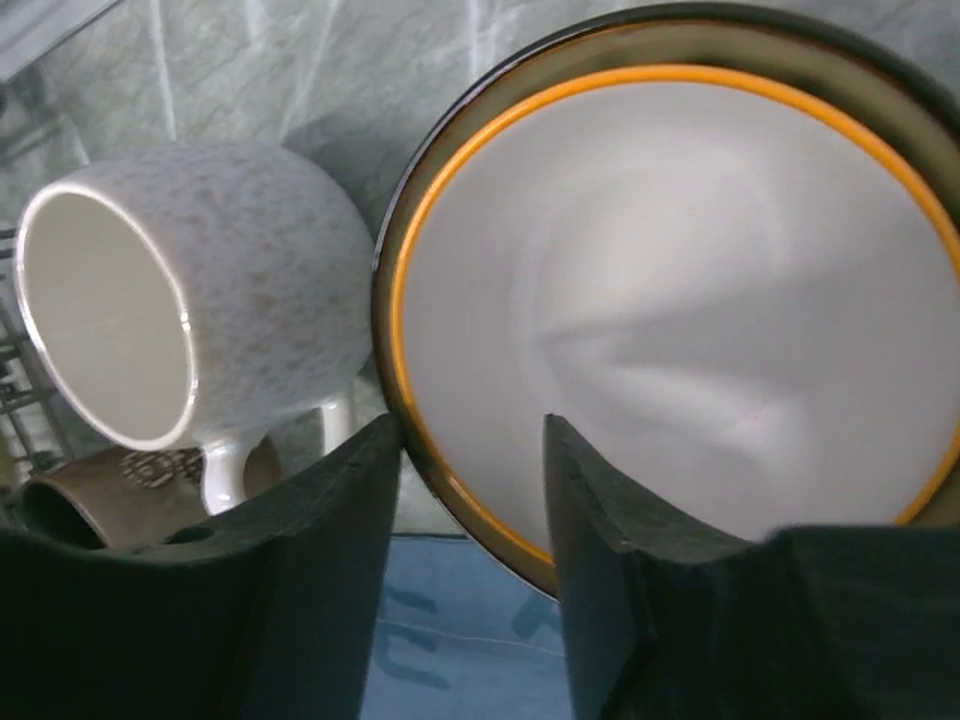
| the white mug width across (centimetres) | 10.8 |
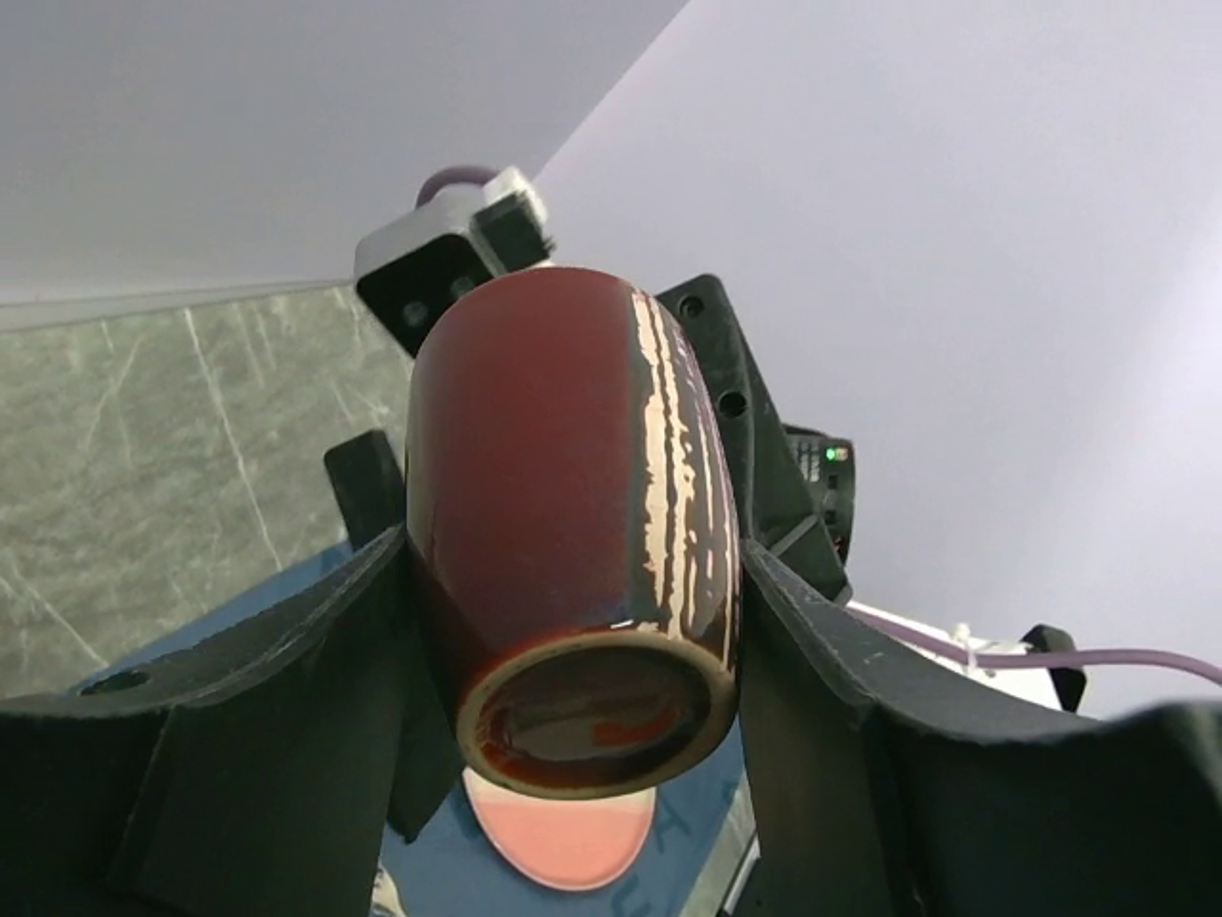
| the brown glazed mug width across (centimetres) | 5.4 |
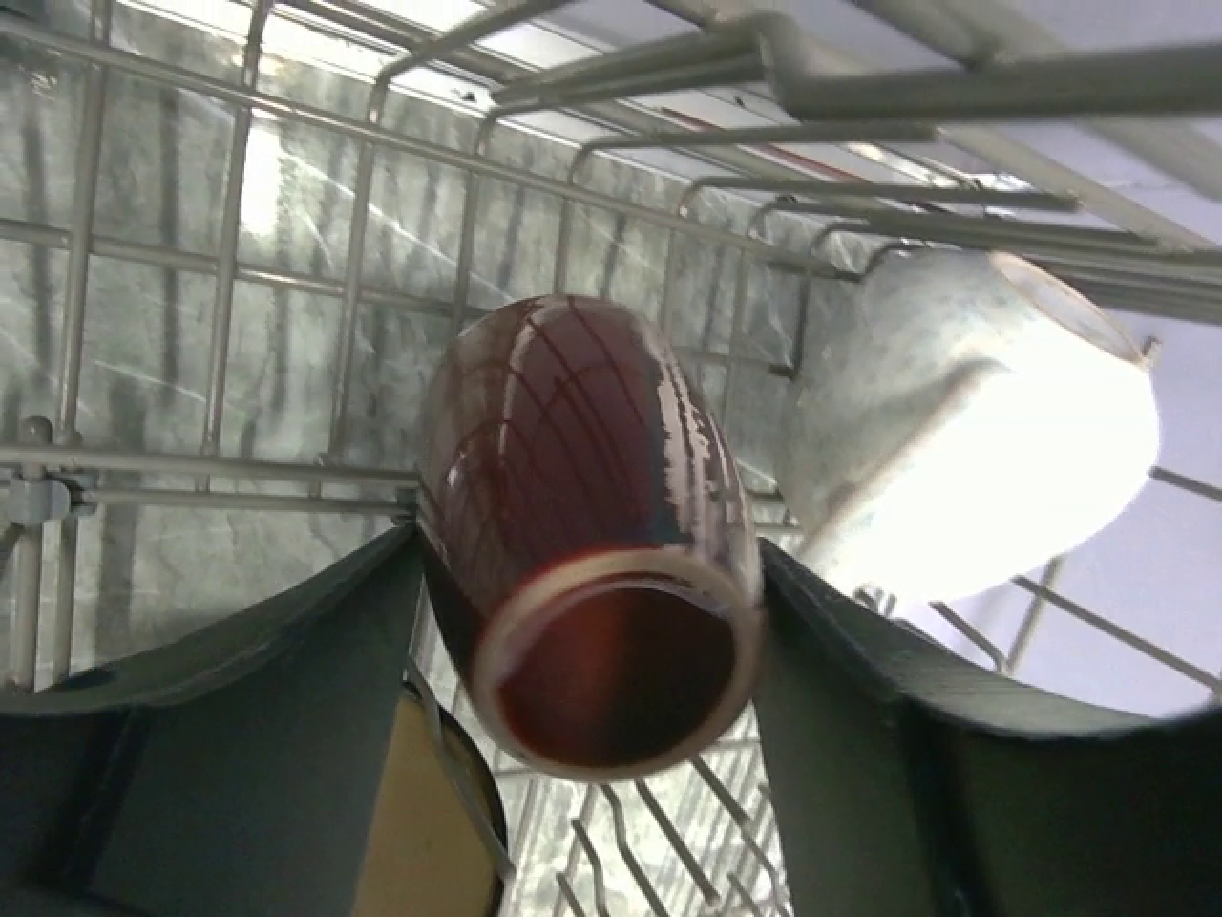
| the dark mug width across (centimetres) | 5.6 |
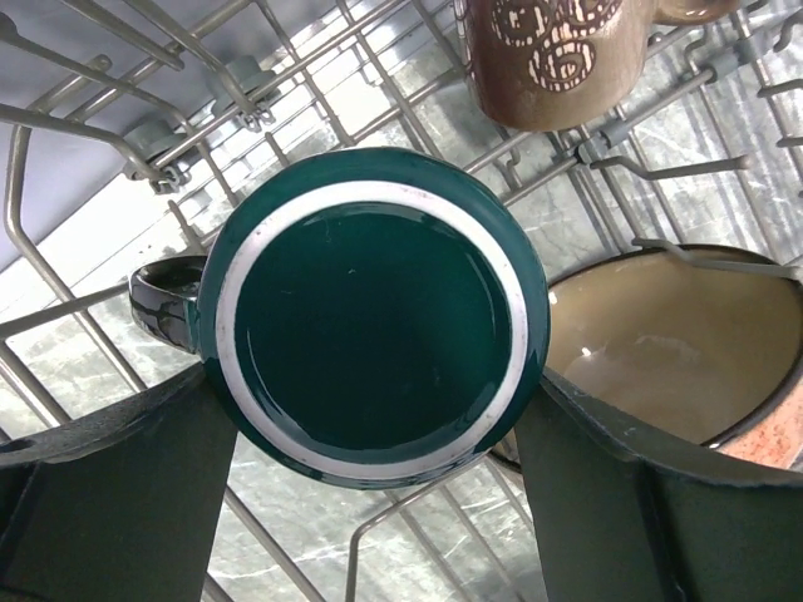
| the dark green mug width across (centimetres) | 8.3 |
